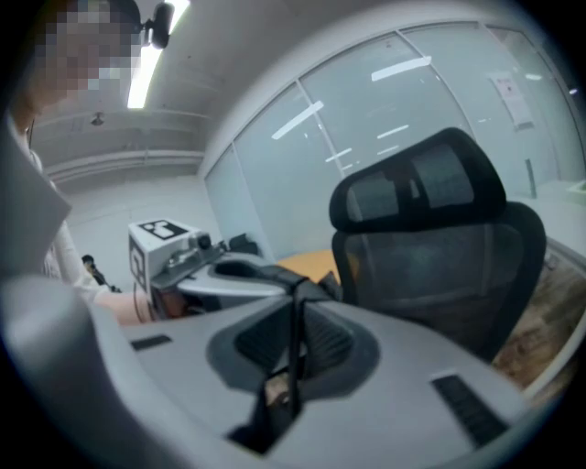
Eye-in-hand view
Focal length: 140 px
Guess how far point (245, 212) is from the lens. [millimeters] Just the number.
1692
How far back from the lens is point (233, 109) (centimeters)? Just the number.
137.1
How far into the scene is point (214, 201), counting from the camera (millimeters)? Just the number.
2066
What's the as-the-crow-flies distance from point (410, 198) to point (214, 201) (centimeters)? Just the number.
245.0
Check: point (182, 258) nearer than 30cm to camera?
yes
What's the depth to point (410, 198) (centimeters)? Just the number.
23.2
